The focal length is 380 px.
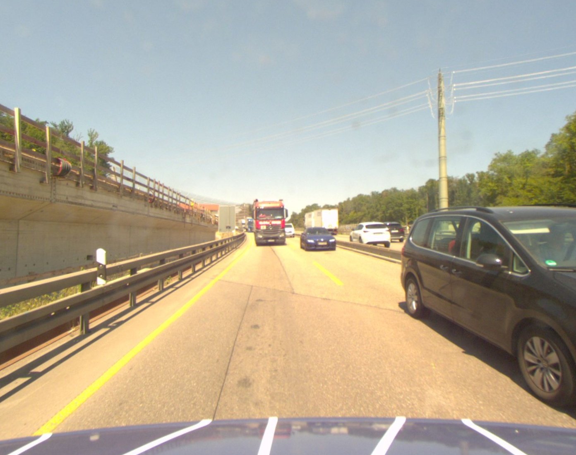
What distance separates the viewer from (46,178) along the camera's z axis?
10.8 meters

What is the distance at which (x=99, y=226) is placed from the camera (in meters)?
17.1

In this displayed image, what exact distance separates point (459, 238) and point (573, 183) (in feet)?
288

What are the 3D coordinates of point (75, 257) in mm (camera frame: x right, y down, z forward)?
(-8640, 1218, 14848)

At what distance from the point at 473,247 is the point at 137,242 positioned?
2096 centimetres

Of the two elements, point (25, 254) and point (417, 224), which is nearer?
point (417, 224)

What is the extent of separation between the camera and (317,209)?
2436 inches

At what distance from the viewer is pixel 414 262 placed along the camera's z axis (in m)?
6.00

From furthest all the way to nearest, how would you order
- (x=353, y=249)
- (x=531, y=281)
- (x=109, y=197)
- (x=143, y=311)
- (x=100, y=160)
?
(x=353, y=249)
(x=109, y=197)
(x=100, y=160)
(x=143, y=311)
(x=531, y=281)

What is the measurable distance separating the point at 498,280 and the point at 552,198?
272 ft

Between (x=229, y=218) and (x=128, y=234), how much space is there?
8489 millimetres

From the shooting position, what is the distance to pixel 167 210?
25.7 metres

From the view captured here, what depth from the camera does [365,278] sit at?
11.6 m

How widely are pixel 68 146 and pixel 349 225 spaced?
48.3 meters

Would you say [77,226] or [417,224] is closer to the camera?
[417,224]

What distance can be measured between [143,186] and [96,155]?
5.89m

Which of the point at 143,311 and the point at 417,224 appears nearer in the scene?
the point at 417,224

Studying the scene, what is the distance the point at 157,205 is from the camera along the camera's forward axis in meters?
23.2

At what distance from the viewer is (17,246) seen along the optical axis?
11.3m

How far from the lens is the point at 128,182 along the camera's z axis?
17.8 meters

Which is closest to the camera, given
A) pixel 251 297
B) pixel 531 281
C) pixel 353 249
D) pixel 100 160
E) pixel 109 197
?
pixel 531 281

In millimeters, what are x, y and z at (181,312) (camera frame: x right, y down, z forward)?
(-2206, 1729, 7586)

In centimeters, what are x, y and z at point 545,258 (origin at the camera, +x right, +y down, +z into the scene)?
(363, 45, 551)
